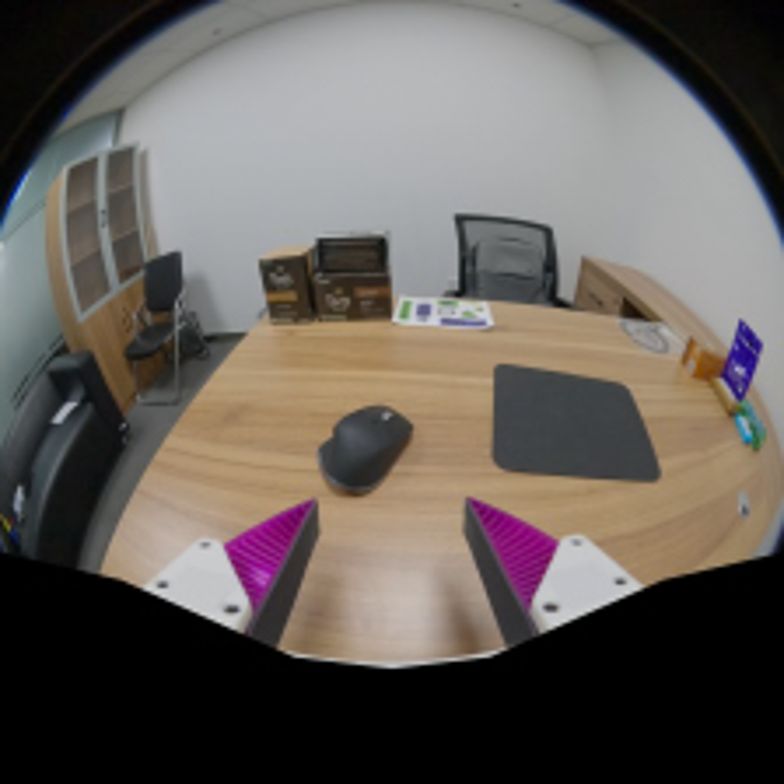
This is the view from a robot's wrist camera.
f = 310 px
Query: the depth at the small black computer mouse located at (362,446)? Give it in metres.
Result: 0.295 metres
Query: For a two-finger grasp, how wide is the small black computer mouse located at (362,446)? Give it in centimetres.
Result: 6.7 centimetres
